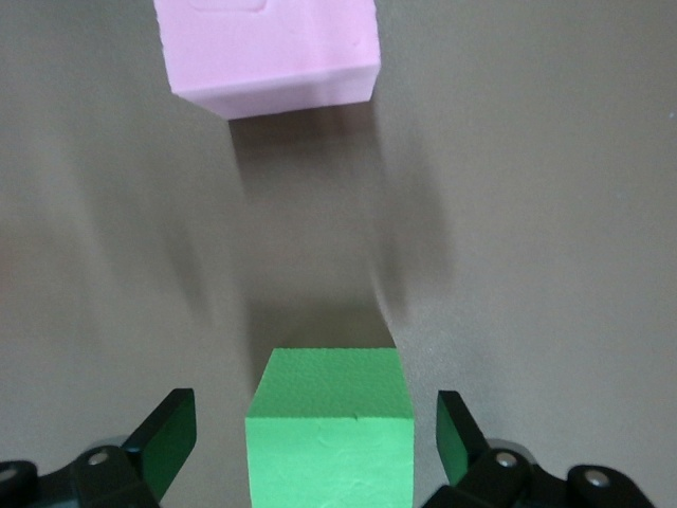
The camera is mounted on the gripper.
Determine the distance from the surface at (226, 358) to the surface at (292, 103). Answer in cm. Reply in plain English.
I'd say 12 cm.
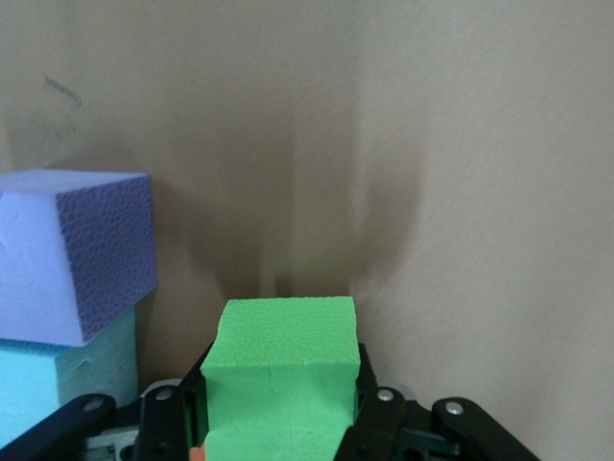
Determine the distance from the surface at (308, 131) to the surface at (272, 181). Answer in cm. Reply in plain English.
I'd say 3 cm.
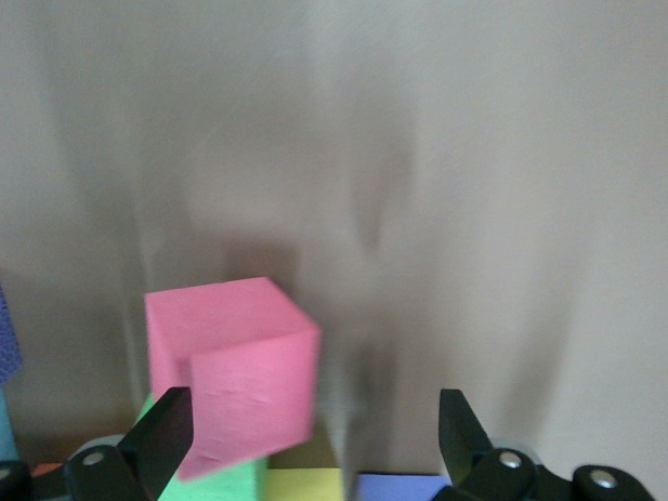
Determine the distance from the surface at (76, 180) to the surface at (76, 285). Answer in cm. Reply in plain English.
I'd say 6 cm.
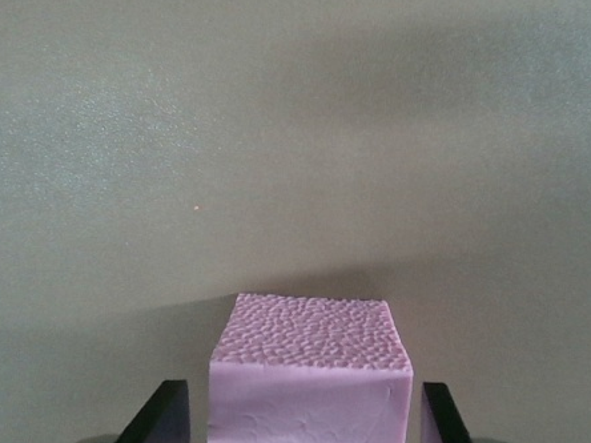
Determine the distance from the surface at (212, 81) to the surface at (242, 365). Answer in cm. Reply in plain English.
I'd say 10 cm.
